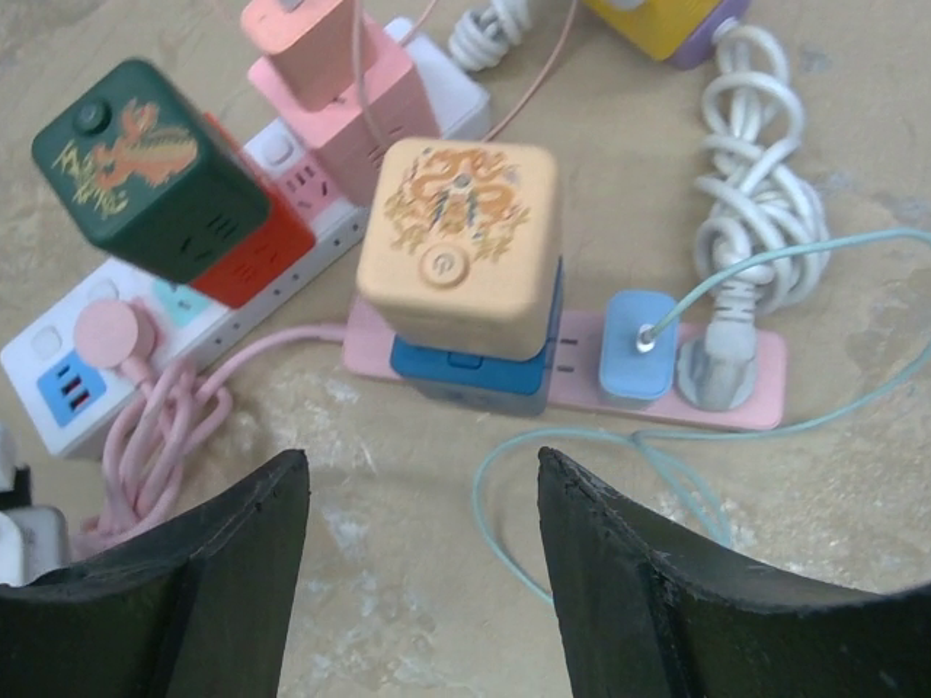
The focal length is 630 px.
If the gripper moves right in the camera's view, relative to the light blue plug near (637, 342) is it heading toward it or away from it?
toward it
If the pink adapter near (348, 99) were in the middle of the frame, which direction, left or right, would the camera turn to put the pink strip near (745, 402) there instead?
right
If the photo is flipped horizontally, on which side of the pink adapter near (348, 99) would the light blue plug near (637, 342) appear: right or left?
left
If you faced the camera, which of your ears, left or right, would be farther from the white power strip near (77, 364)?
left
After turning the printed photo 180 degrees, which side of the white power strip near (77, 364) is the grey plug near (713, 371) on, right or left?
left
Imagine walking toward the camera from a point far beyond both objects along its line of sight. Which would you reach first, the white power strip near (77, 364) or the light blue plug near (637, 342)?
the white power strip
